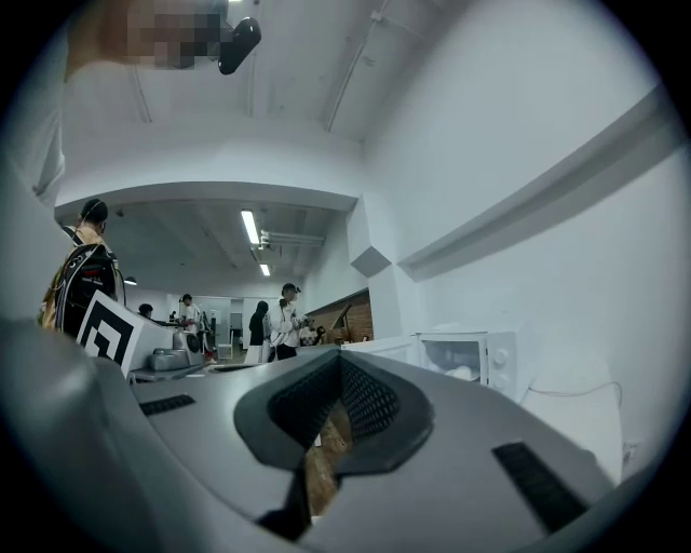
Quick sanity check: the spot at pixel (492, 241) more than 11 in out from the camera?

yes

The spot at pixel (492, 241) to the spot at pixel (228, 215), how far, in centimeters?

435.8 cm

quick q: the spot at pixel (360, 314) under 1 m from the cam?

no

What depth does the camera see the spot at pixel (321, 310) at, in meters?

3.969 m

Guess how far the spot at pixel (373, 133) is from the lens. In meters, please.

1.480 m

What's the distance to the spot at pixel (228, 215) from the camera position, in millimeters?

3127 mm

